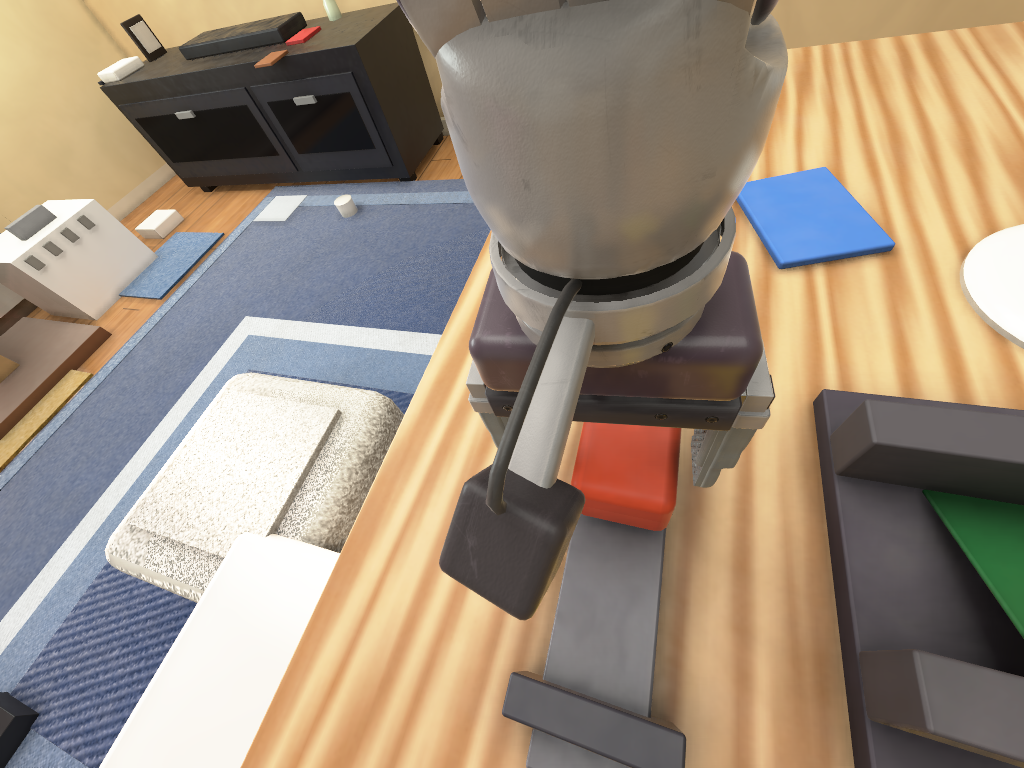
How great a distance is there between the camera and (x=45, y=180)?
2426 mm

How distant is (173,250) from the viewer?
2.354 m

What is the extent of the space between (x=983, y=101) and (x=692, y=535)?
641 millimetres

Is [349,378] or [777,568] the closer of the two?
[777,568]

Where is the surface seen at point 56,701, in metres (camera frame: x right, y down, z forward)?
(-1.181, 0.823, 1.054)

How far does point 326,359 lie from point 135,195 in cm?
260.2

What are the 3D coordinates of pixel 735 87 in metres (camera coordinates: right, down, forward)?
(0.035, -0.047, 0.064)

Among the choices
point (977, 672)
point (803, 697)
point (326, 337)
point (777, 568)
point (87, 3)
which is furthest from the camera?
point (87, 3)

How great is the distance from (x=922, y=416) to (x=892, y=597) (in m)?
0.103

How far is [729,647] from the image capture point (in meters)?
0.245

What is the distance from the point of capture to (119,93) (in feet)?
7.446

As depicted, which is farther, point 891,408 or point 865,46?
point 865,46

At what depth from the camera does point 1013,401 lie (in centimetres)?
29.0

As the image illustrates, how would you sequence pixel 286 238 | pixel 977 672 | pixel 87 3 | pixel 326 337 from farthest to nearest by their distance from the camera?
1. pixel 87 3
2. pixel 286 238
3. pixel 326 337
4. pixel 977 672

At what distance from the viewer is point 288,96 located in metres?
1.997

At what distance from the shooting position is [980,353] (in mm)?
314

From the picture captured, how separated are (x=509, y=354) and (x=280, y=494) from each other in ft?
3.001

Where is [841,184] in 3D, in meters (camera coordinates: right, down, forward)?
(0.351, -0.213, 0.433)

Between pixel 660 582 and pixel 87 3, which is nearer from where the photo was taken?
pixel 660 582

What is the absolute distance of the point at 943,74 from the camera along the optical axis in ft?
1.712

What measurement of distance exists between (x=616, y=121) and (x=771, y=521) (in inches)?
11.82

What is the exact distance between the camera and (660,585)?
0.817ft

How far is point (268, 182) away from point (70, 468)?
185.7cm
